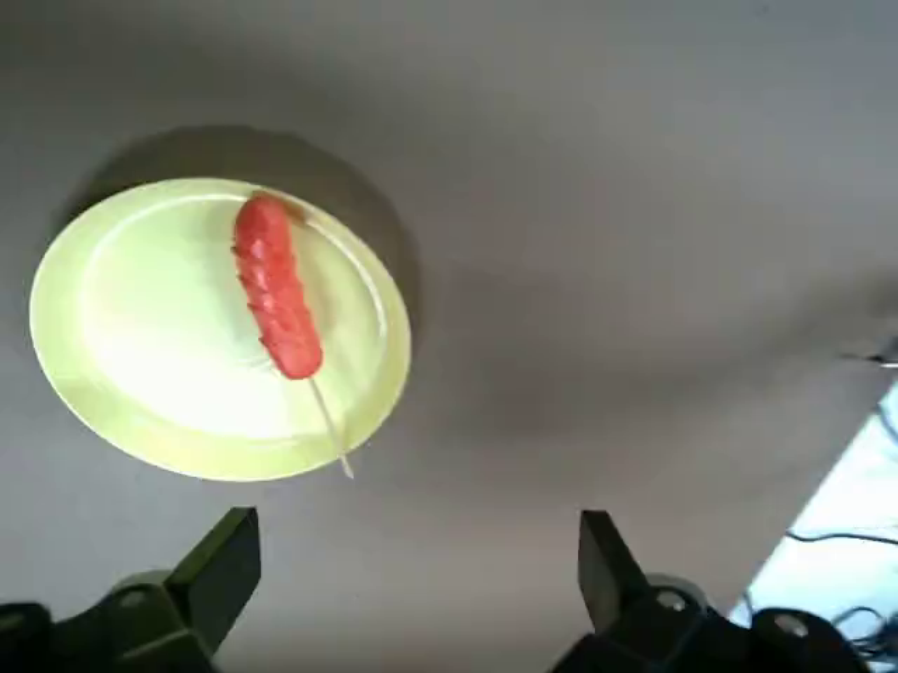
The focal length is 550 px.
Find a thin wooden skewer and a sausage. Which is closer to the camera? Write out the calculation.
Thin wooden skewer: at (331, 426), depth ≈ 33.3 cm
Sausage: at (278, 288), depth ≈ 25.4 cm
Compare the depths: 25.4 < 33.3
Closer to the camera: sausage
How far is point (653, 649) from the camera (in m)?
0.081
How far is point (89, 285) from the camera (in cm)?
26.7
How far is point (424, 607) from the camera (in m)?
0.466
